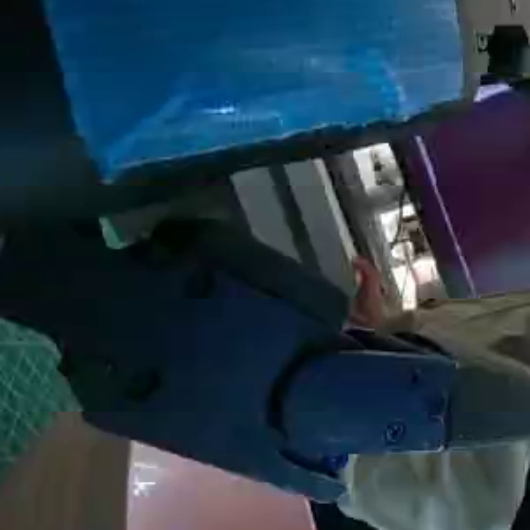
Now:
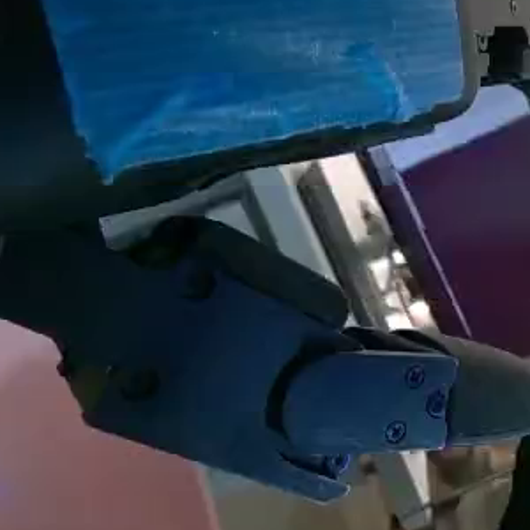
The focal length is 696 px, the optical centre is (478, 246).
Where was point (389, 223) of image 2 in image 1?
[402, 175]
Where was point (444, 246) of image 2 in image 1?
[456, 204]
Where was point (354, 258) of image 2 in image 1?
[364, 207]
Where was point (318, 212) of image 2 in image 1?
[335, 168]
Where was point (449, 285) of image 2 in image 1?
[458, 242]
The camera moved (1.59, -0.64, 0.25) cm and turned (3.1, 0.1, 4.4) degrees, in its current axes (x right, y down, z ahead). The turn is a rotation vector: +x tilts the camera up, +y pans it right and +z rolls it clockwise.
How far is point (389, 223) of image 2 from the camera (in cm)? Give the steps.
Match in image 1: (402, 175)
Lens distortion: small
With the camera's turn undone = (402, 175) rotated by (-3.1, -0.1, -4.4) degrees = (397, 219)
Parallax in x = 397 - 389 = 8 px, too small to triangulate
Depth ≈ 127.0 cm
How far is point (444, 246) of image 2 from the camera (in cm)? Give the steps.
Match in image 1: (456, 204)
Lens distortion: small
With the camera's turn undone = (456, 204) rotated by (-3.1, -0.1, -4.4) degrees = (453, 244)
Parallax in x = 453 - 444 = 9 px, too small to triangulate
Depth ≈ 128.6 cm
